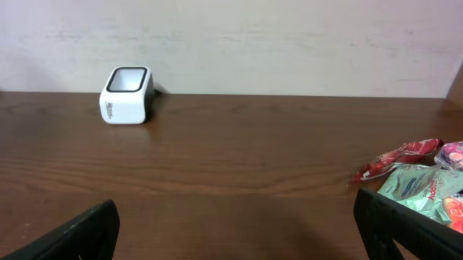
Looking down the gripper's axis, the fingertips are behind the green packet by 6.5 inches.
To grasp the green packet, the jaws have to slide right.
